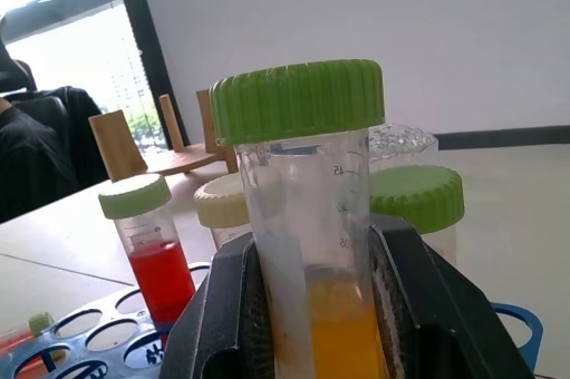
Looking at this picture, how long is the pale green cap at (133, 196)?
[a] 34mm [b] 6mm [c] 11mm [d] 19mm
[a] 34mm

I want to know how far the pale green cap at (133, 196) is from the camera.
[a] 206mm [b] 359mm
[a] 206mm

